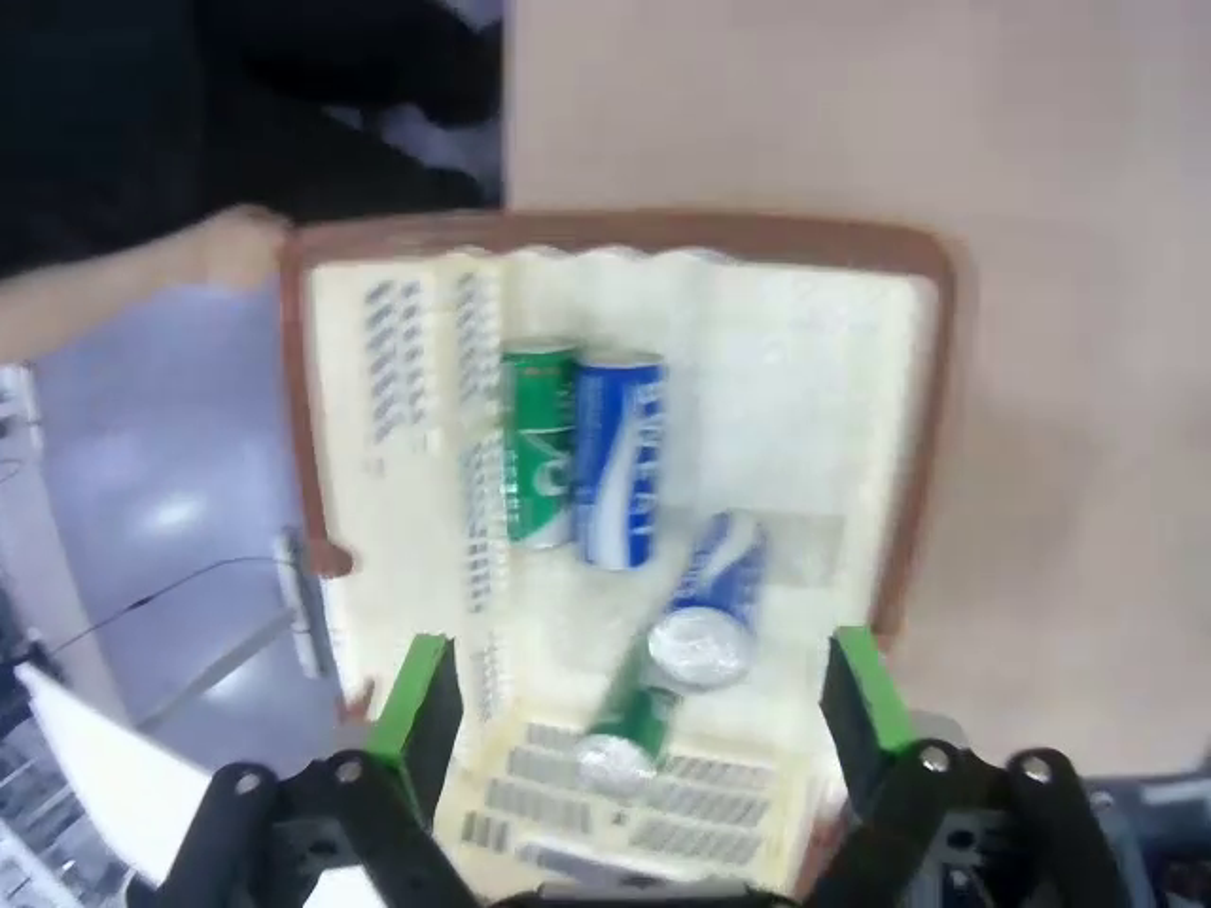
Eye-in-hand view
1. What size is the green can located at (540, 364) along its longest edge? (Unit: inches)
Estimated 5.1 inches.
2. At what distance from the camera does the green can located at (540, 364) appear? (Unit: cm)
It's 39.0 centimetres away.
